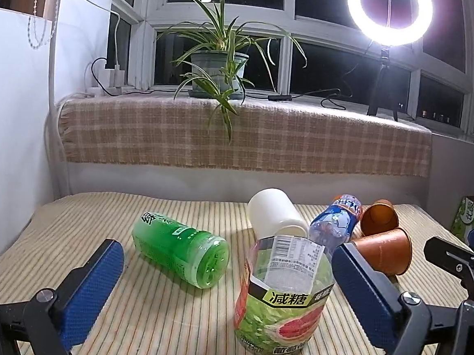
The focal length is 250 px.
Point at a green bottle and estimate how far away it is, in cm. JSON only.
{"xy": [198, 255], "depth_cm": 25.8}
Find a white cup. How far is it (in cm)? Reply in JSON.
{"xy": [272, 215], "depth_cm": 34.2}
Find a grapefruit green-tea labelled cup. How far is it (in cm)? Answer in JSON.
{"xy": [288, 281], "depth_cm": 17.1}
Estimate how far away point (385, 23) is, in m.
0.521
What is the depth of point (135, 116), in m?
0.476
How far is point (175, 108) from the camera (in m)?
0.477
